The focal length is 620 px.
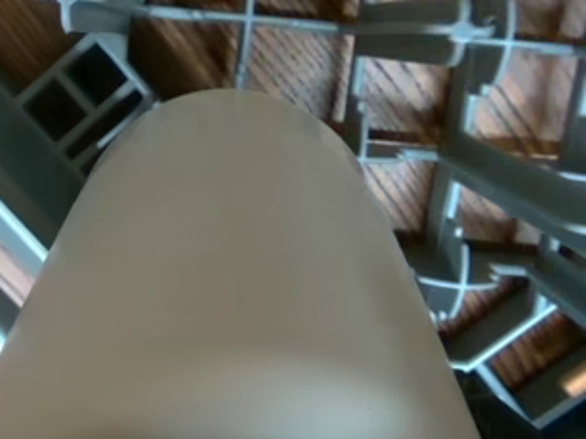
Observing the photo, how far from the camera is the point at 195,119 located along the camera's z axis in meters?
0.118

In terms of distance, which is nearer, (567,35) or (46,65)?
(46,65)

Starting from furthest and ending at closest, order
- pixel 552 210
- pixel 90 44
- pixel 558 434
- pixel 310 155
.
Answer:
pixel 558 434, pixel 90 44, pixel 552 210, pixel 310 155

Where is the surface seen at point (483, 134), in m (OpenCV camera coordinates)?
(0.065, -0.030, 0.222)

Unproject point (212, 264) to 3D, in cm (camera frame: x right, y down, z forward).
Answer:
(-1.0, 0.6, 7.9)

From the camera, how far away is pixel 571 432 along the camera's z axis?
0.233 meters

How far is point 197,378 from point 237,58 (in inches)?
6.00

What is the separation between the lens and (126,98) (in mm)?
192

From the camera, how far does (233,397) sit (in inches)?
2.51

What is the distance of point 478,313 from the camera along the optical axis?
9.45 inches

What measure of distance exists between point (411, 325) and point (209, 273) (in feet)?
0.091

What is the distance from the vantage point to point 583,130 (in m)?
0.206

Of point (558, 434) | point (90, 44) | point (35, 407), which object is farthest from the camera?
point (558, 434)

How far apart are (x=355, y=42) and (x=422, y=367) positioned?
0.448 ft

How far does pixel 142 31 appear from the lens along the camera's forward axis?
196mm

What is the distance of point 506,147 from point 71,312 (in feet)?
0.604

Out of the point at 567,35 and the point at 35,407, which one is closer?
the point at 35,407

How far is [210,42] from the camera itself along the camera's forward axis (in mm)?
200

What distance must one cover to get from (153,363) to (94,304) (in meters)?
0.014

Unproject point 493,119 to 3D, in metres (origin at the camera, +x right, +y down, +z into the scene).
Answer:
(0.068, -0.035, 0.221)

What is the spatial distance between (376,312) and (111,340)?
3.3 cm

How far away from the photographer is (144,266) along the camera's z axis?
0.259ft

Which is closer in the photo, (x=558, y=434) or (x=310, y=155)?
(x=310, y=155)
